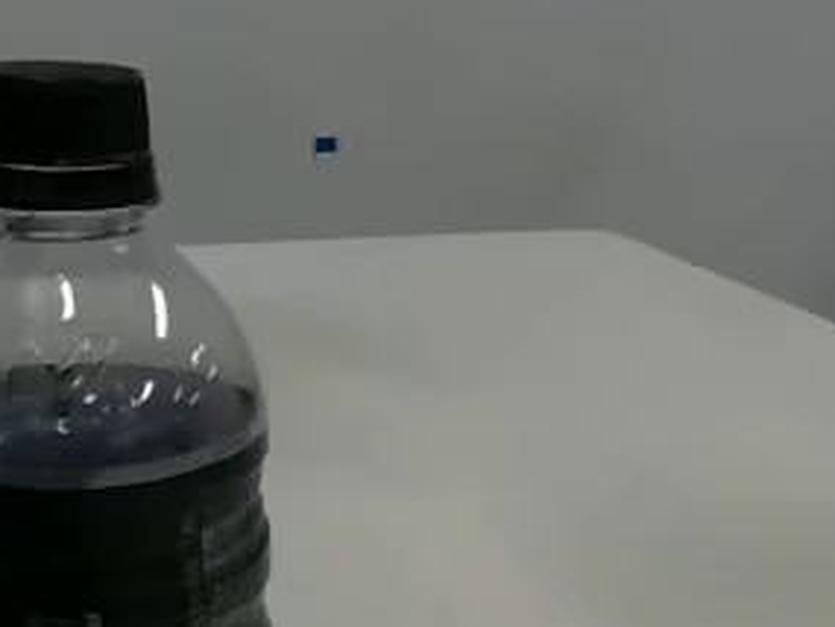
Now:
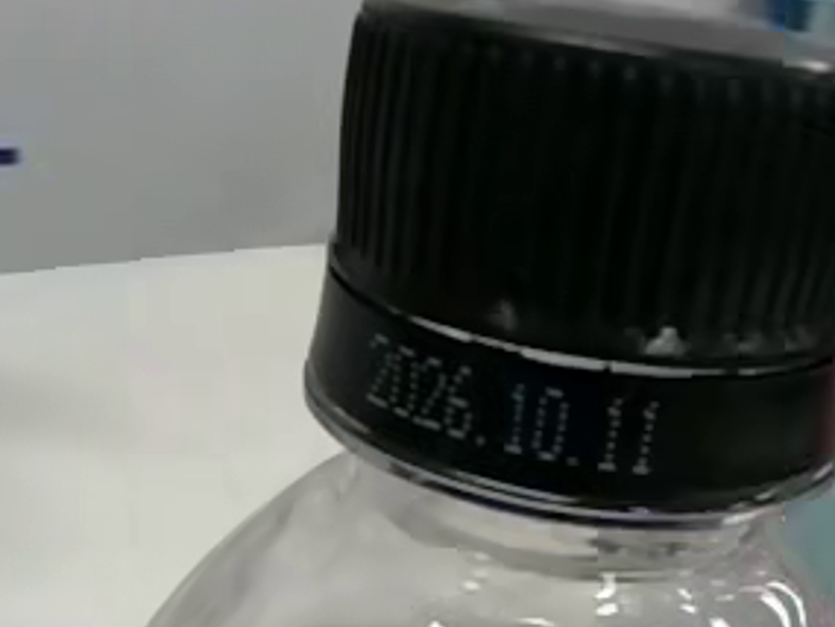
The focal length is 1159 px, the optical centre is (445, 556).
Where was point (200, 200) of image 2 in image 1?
[498, 193]
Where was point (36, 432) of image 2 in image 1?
[351, 365]
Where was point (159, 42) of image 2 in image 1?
[475, 42]
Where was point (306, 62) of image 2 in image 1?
[611, 65]
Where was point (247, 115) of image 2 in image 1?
[550, 114]
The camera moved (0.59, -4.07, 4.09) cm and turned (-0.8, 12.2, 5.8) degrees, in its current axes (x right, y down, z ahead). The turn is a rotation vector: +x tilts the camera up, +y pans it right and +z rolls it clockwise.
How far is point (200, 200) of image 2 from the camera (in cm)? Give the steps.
In image 1: (498, 193)
Lens distortion: small
Without the rotation = (498, 193) rotated by (0.8, -12.2, -5.8) degrees = (210, 178)
Disparity in y = 178 - 200 = -22 px
Pixels from centre = 178 - 556 = -378 px
Depth = (focal length * move down - pixels from centre * move ahead) / disparity = (1159 * (-4.07) - (-378) * 4.09) / (-22) = (-4717.13 - (-1546.02)) / (-22) = -3171.11 / (-22) = 144.1 cm
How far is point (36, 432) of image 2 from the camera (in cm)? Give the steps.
In image 1: (351, 365)
Lens distortion: small
Without the rotation = (351, 365) rotated by (0.8, -12.2, -5.8) degrees = (73, 364)
Disparity in y = 364 - 432 = -68 px
Pixels from centre = 364 - 556 = -192 px
Depth = (focal length * move down - pixels from centre * move ahead) / disparity = (1159 * (-4.07) - (-192) * 4.09) / (-68) = (-4717.13 - (-785.28)) / (-68) = -3931.85 / (-68) = 57.8 cm
